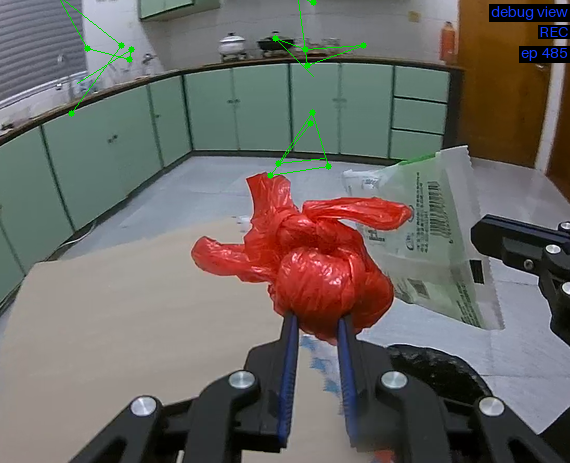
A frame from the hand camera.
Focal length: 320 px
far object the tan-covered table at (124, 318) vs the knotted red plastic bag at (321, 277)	the tan-covered table
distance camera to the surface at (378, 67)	1.89 m
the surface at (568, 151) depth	1.92 m
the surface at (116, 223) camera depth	1.85 m
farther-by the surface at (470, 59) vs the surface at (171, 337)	1.61 m
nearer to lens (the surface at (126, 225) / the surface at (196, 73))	the surface at (126, 225)
